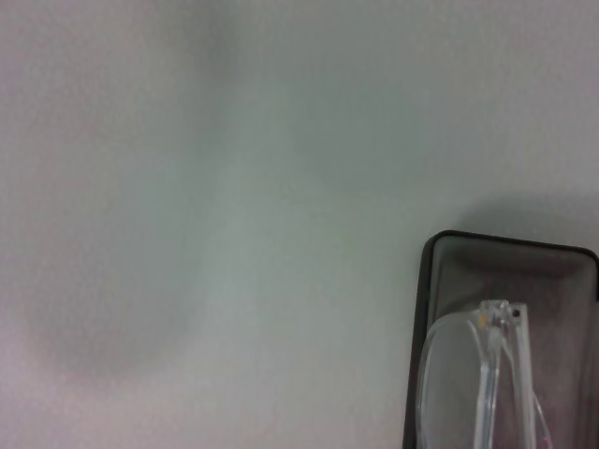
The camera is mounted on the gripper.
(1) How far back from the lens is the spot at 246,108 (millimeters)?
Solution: About 248 millimeters from the camera.
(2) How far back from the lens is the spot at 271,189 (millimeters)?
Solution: About 244 millimeters from the camera.
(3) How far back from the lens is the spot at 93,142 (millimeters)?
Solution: About 241 millimeters from the camera.
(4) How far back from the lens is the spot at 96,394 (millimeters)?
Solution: About 230 millimeters from the camera.
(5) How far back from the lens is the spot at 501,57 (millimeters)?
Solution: About 259 millimeters from the camera.
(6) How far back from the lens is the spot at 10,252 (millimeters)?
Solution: About 234 millimeters from the camera.
